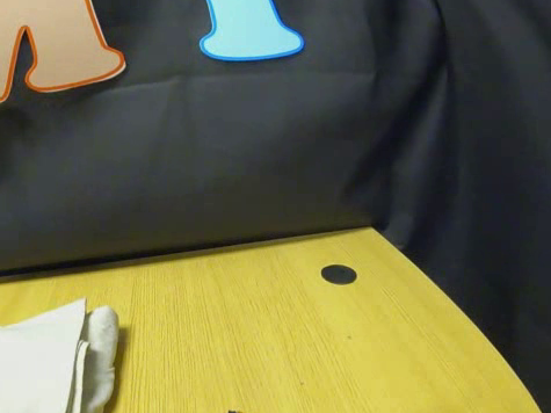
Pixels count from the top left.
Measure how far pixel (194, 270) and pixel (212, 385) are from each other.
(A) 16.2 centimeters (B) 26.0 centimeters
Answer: (B) 26.0 centimeters
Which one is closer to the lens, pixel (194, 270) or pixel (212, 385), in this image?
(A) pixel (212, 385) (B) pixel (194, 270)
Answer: (A) pixel (212, 385)
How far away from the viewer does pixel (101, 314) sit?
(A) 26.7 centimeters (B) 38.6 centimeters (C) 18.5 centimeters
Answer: (B) 38.6 centimeters
